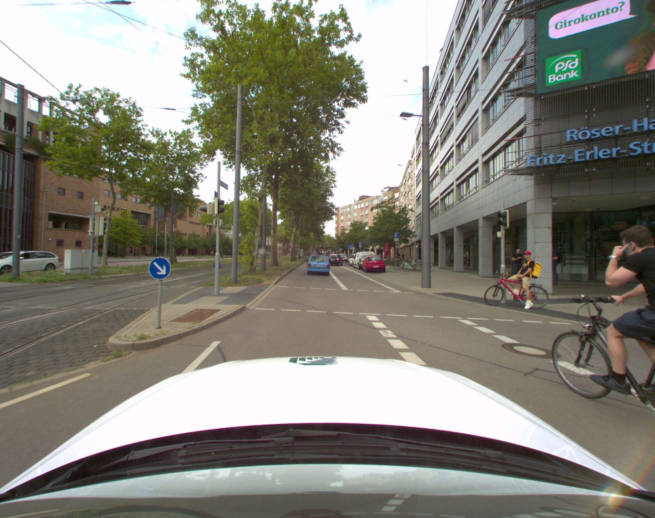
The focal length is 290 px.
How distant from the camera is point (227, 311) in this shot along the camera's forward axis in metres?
6.99

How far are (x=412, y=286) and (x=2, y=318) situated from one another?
49.1ft

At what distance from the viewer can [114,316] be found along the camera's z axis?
22.5 feet

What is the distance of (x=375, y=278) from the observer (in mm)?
19678

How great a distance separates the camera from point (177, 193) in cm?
3278

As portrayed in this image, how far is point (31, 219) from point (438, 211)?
4733cm

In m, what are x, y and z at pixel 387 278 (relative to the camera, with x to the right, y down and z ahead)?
(3.86, 1.26, 19.45)

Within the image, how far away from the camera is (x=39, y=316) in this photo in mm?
6745

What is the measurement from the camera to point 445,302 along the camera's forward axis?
10556 mm

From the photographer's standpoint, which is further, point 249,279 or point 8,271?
point 8,271

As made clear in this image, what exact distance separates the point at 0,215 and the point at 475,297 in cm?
4329

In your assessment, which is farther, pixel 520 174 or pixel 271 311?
pixel 520 174

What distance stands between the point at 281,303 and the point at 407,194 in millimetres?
60354

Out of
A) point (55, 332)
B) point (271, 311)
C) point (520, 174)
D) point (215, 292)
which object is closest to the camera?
point (55, 332)

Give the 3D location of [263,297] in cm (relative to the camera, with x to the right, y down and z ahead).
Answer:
(-222, 128, 987)

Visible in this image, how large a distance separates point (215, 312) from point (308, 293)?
181 inches

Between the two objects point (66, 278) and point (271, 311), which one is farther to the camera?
point (66, 278)

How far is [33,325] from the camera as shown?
582 cm

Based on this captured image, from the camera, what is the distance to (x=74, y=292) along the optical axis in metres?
10.9

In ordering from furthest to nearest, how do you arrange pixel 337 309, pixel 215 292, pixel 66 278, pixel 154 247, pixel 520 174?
pixel 154 247, pixel 66 278, pixel 520 174, pixel 215 292, pixel 337 309

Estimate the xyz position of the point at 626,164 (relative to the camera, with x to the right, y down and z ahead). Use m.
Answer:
(10.92, -3.43, 11.29)

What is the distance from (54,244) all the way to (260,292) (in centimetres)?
3986

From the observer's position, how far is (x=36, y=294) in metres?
10.0
